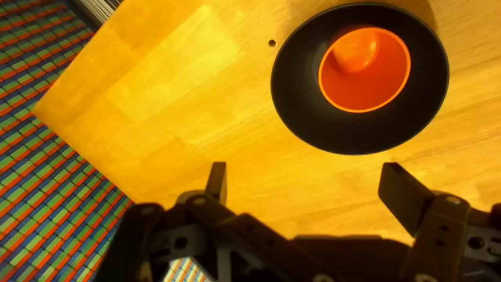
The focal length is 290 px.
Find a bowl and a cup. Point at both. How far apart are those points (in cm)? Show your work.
Bowl: at (352, 135), depth ≈ 36.8 cm
Cup: at (364, 74), depth ≈ 33.5 cm
Difference in the image plane ≈ 7.0 cm
Depth difference = 36.8 − 33.5 = 3.3 cm
Straight-line distance = √(difference in the image plane² + depth difference²) = √(7.0² + 3.3²) = 7.7 cm
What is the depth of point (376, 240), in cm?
9.5
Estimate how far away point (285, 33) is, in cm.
35.0
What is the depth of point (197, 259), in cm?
11.4
